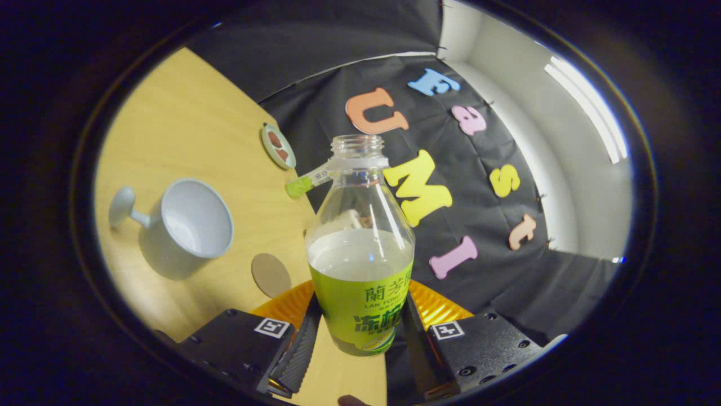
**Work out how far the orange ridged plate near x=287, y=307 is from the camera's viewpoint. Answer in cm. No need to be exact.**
approx. 9 centimetres

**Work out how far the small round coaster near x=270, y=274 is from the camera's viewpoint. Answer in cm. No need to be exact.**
approx. 28 centimetres

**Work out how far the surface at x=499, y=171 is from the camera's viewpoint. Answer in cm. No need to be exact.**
approx. 80 centimetres

